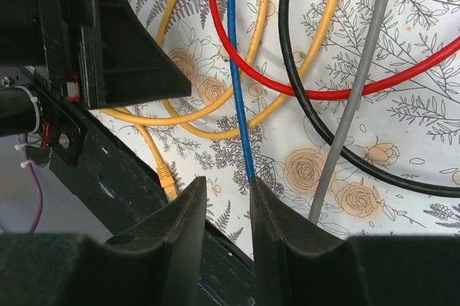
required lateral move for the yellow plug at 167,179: Left
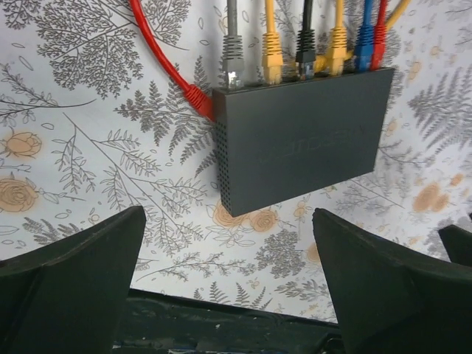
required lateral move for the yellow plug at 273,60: Right
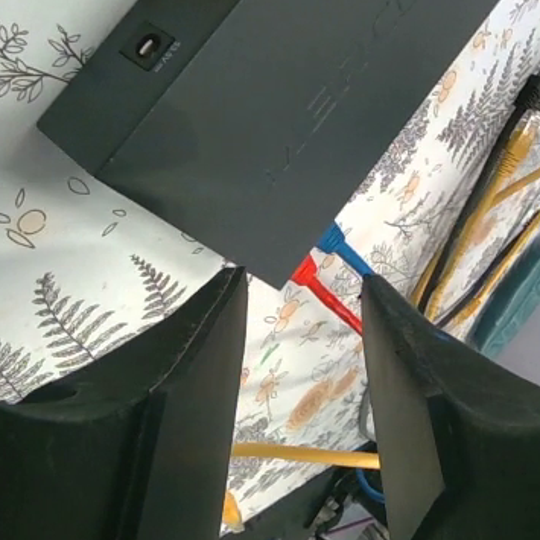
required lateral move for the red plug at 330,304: Right
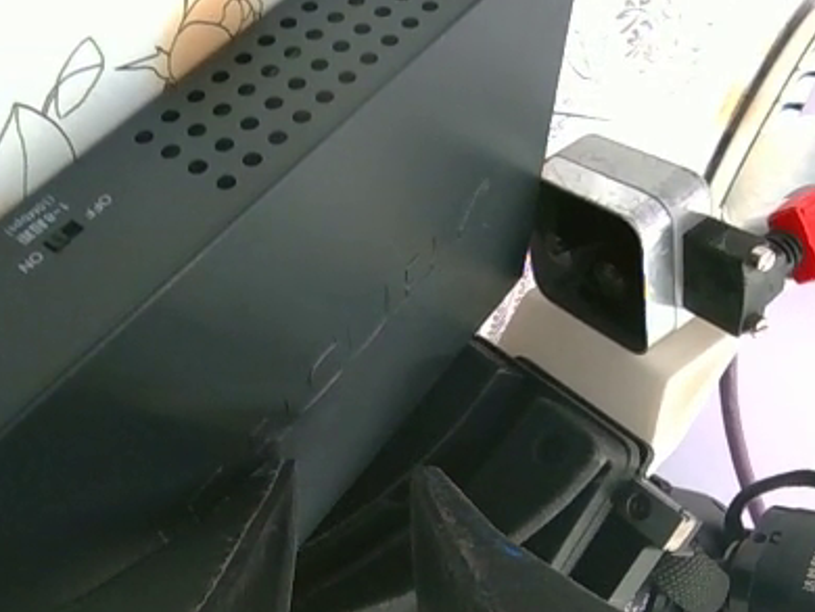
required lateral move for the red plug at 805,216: Right
